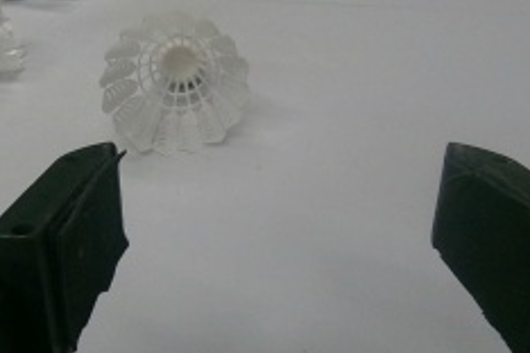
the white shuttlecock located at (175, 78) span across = 6 cm
